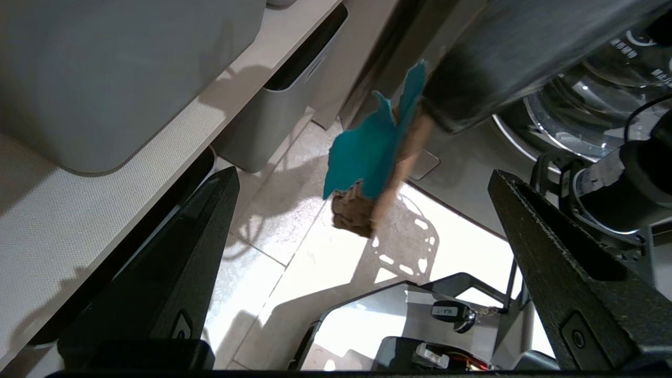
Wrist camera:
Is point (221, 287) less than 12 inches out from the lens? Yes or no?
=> no
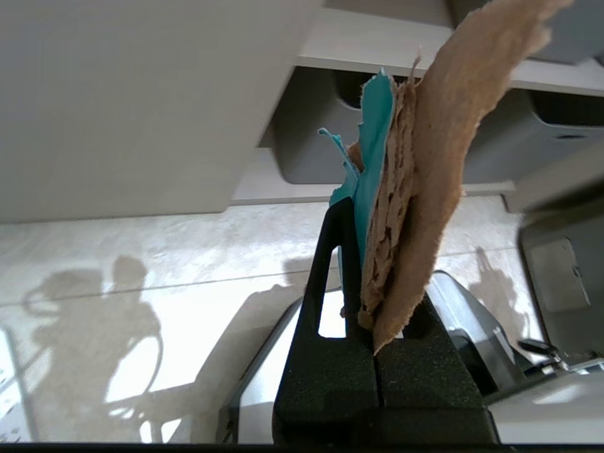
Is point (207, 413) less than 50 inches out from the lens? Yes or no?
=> yes
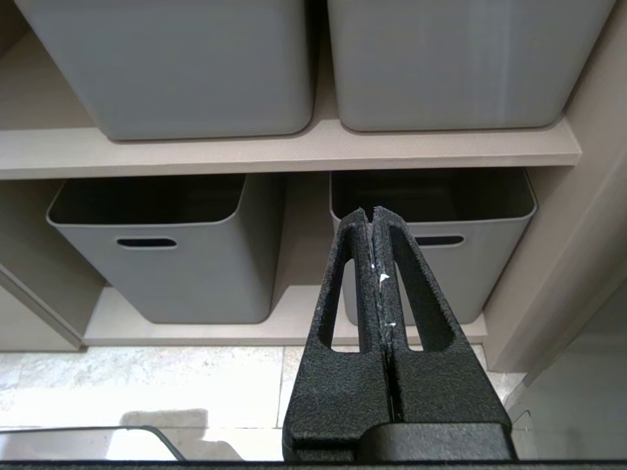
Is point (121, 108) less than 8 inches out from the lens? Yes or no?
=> no
